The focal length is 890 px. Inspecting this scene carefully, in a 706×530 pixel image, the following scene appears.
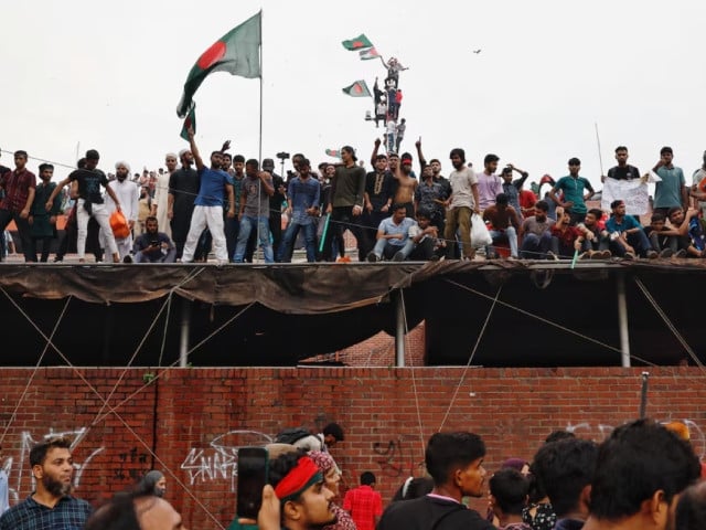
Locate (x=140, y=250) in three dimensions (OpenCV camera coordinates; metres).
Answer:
(-3.06, -0.21, 12.83)

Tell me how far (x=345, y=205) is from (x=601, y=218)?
4.02 metres

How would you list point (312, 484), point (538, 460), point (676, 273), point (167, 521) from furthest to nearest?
1. point (676, 273)
2. point (538, 460)
3. point (312, 484)
4. point (167, 521)

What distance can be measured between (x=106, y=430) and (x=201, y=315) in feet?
7.40

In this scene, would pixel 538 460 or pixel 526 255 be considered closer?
pixel 538 460

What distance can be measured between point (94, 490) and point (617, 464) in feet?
30.8

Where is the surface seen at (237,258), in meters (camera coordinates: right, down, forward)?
(-1.66, -0.09, 12.77)

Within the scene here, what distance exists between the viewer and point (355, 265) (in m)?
11.8

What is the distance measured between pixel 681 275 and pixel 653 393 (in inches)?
71.4

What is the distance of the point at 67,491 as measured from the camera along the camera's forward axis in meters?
5.48

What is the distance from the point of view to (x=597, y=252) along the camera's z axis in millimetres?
11805

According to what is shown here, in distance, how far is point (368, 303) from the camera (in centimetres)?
1168

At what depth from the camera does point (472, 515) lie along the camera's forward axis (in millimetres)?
3947

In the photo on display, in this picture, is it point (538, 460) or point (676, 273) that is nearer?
point (538, 460)

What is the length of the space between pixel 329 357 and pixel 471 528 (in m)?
14.5

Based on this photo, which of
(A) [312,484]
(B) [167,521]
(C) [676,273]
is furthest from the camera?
(C) [676,273]

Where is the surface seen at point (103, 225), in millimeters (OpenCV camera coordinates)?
(-3688, -578, 13133)

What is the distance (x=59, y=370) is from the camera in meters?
11.5

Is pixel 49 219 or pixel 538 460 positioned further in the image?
pixel 49 219

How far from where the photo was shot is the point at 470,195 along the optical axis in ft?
42.2

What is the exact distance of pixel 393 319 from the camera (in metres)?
12.7

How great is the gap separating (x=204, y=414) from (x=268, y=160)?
5287mm

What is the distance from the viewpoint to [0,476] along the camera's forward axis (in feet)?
25.9
